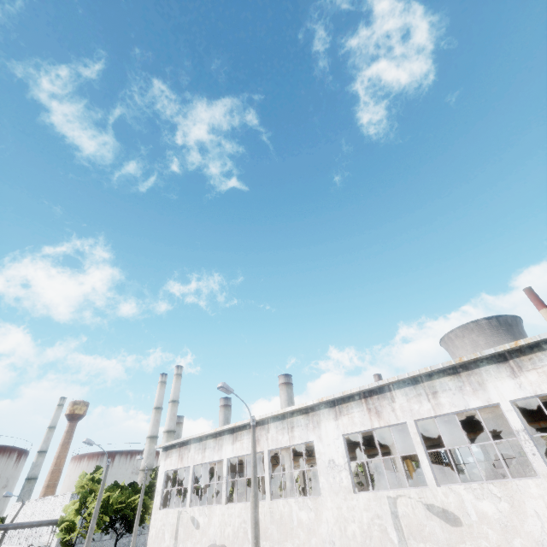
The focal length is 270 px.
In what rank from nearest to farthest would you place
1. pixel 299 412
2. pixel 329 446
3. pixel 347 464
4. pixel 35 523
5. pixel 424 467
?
1. pixel 424 467
2. pixel 347 464
3. pixel 329 446
4. pixel 299 412
5. pixel 35 523

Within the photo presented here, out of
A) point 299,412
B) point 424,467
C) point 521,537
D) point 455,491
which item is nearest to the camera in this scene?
point 521,537

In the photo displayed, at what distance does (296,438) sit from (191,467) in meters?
10.9

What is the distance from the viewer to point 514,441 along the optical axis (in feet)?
222

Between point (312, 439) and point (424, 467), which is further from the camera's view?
point (312, 439)

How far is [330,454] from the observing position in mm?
15539

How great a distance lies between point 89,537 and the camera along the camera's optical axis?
19781 mm

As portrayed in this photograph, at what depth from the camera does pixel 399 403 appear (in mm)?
14359

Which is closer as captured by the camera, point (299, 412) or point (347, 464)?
point (347, 464)

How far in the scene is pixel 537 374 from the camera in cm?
1146

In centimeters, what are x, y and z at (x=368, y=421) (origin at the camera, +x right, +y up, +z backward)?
(521, -811, -1495)

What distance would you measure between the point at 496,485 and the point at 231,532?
1553 centimetres

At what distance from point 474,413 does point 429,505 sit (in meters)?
5.35

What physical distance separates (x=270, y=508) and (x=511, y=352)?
51.6 ft

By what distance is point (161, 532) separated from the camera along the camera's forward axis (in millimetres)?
21312

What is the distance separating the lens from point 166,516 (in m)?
21.7

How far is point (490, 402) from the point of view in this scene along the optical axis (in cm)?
1204

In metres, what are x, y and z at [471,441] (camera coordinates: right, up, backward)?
(18.36, -15.58, -25.38)

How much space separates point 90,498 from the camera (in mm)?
31562

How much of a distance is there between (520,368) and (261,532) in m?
16.5

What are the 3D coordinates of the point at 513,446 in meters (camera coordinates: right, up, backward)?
(59.22, -42.75, -67.56)

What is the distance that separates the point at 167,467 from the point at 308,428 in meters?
15.4

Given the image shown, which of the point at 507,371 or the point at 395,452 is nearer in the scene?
the point at 507,371
